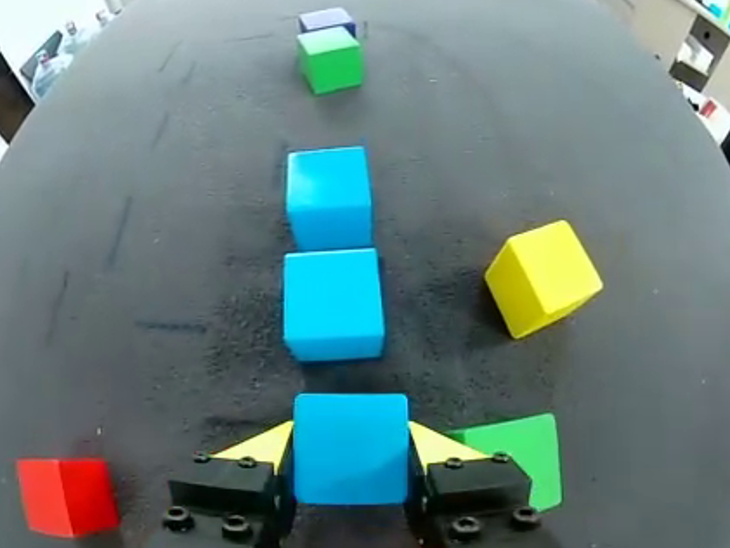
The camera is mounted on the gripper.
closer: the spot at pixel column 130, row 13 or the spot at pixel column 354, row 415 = spot at pixel column 354, row 415
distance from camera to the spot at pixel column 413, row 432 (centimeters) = 9.6
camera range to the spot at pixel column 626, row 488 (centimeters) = 10.5
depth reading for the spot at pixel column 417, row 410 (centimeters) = 12.5
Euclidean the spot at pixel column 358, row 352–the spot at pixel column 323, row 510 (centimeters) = 5.9
